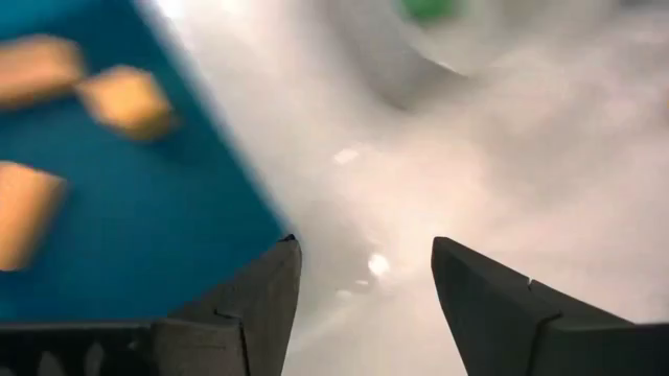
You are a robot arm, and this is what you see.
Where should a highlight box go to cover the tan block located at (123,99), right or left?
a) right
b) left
b
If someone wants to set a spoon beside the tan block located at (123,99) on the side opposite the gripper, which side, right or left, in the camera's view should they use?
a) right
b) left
b
